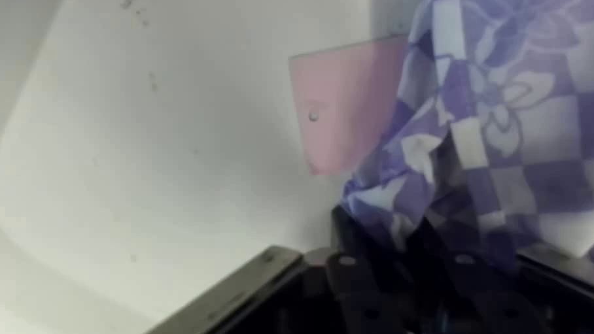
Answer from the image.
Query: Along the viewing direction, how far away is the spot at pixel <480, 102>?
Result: About 13.0 centimetres
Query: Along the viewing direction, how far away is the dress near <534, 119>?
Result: About 12.8 centimetres
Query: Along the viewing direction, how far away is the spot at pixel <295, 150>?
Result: About 16.2 centimetres
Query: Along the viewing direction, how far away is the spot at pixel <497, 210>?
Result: About 13.1 centimetres
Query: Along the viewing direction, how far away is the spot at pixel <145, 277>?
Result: About 17.8 centimetres
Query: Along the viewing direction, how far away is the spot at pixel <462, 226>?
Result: About 14.4 centimetres
